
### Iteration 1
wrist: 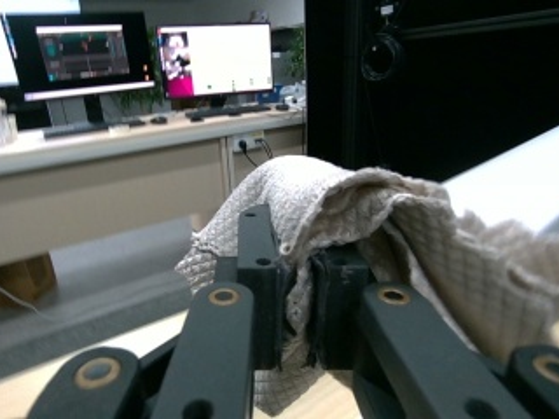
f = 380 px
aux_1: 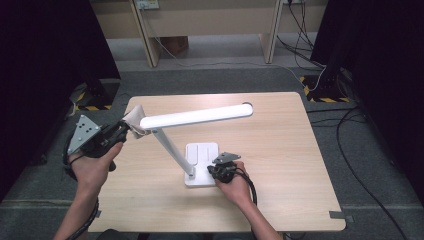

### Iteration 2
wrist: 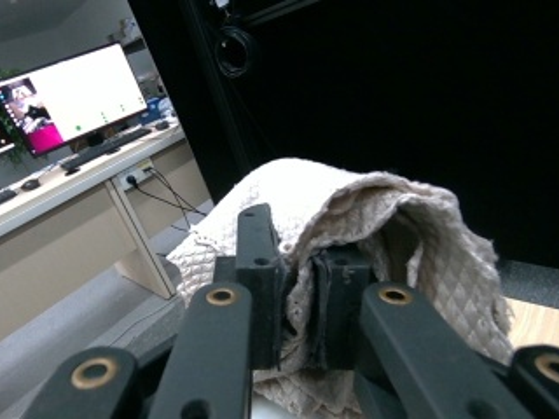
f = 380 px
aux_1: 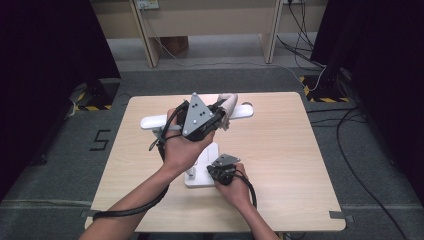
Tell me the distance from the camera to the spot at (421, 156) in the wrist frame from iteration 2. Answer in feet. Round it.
4
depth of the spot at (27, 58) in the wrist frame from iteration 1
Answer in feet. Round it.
5
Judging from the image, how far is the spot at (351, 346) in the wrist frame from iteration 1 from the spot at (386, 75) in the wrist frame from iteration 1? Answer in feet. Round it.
5
